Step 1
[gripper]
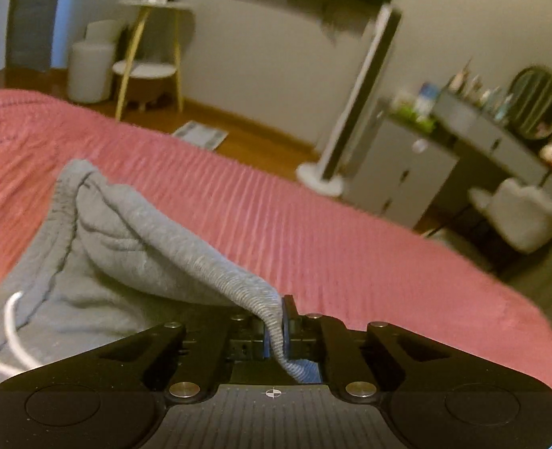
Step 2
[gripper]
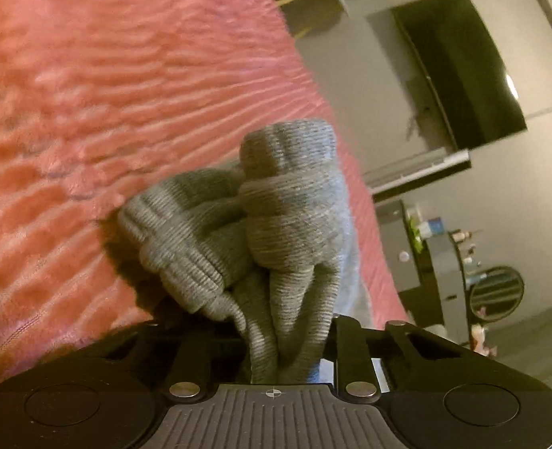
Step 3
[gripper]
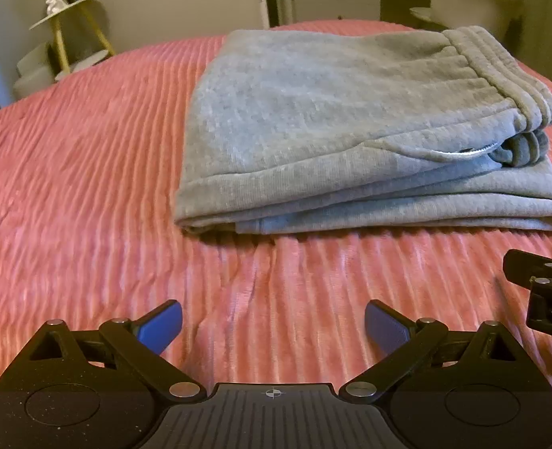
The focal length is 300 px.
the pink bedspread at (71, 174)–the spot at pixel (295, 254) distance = 0.27 m.
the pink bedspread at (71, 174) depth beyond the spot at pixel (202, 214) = 0.08 m.
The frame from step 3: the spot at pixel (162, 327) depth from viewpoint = 0.11 m.
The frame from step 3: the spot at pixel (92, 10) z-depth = 1.48 m.
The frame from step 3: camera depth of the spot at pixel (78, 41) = 1.63 m.
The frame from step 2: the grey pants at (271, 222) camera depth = 0.09 m.
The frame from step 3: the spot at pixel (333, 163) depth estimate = 0.17 m.
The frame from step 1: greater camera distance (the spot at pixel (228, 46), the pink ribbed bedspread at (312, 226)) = The spot at pixel (228, 46).
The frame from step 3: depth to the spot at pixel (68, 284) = 0.20 m.
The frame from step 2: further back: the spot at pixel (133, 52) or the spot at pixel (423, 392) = The spot at pixel (133, 52).
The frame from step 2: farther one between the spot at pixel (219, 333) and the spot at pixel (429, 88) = The spot at pixel (429, 88).
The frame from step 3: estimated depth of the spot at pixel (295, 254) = 0.20 m.
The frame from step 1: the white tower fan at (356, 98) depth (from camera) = 1.51 m.
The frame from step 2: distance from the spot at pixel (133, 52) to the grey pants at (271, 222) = 0.13 m.
